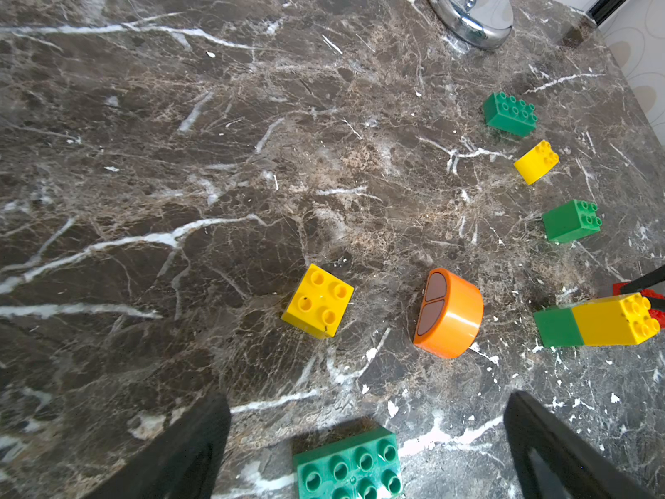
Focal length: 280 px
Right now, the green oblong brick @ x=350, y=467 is 100 mm from the gripper tips.
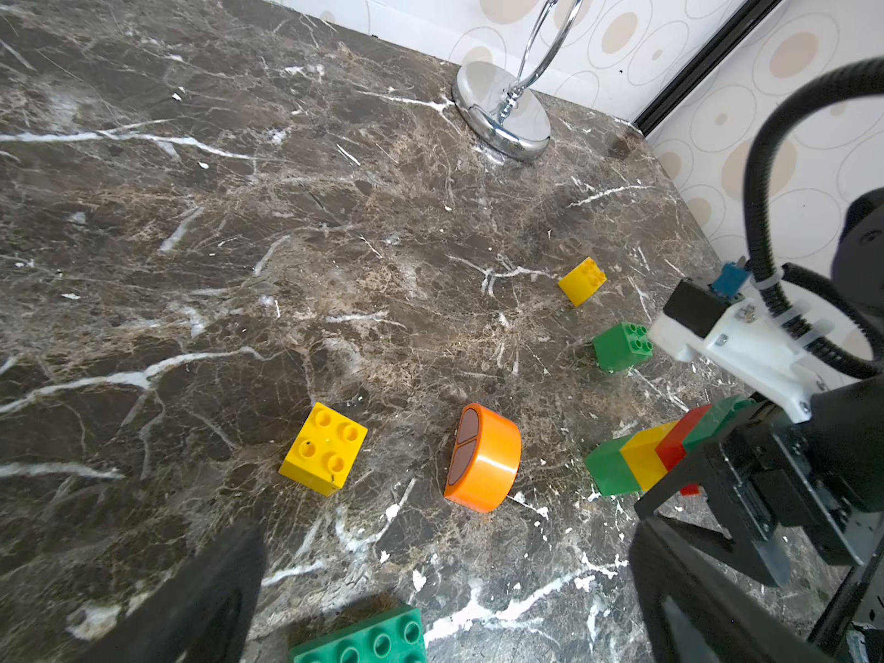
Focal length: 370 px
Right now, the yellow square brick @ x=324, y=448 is 113 mm from the gripper tips.
